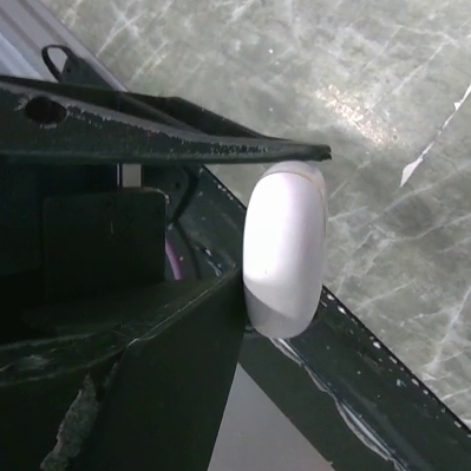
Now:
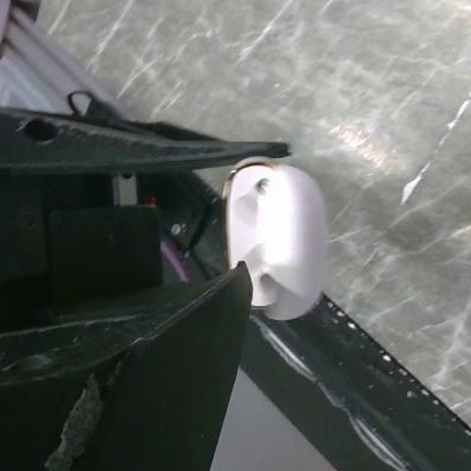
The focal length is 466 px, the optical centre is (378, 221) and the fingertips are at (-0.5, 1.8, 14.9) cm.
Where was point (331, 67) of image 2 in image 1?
[330, 35]
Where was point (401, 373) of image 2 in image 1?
[391, 361]
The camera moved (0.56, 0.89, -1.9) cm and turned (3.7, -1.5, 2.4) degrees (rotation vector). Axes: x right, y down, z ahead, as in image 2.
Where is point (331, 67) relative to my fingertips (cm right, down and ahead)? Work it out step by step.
Same point in image 1: (330, 35)
Lens distortion: small
With the camera's turn undone = (330, 35) rotated by (-3.7, 1.5, -2.4) degrees = (336, 71)
Disparity in x = 336 − 331 = 5 px, too small to triangulate
Estimated depth ≈ 36.3 cm
Right of the camera = (x − centre x) × depth ÷ focal length = (331 − 378) × 36.3 ÷ 466 = -3.7 cm
Down from the camera = (y − centre y) × depth ÷ focal length = (67 − 221) × 36.3 ÷ 466 = -12.0 cm
From the fingertips = (right, down, depth) − fingertips = (-3.7, -12.0, 36.3) − (-0.5, 1.8, 14.9) = (-3.2, -13.8, 21.4) cm
Between the fingers? no
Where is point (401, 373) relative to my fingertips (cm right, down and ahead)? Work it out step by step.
Same point in image 1: (391, 361)
Lens distortion: small
With the camera's turn undone = (391, 361) rotated by (-3.7, 1.5, -2.4) degrees = (410, 394)
Disparity in y = 394 − 373 = 21 px
Pixels from centre = 394 − 221 = 173 px
Depth = (focal length × move down − pixels from centre × move ahead) ÷ disparity = (466 × 0.89 − 173 × (-1.9)) ÷ 21 = (414.74 − (-328.7)) ÷ 21 = 743.44 ÷ 21 = 35.4 cm
Right of the camera = (x − centre x) × depth ÷ focal length = (401 − 378) × 35.4 ÷ 466 = 1.7 cm
Down from the camera = (y − centre y) × depth ÷ focal length = (373 − 221) × 35.4 ÷ 466 = 11.5 cm
From the fingertips = (right, down, depth) − fingertips = (1.7, 11.5, 35.4) − (-0.5, 1.8, 14.9) = (2.2, 9.7, 20.5) cm
Between the fingers? no
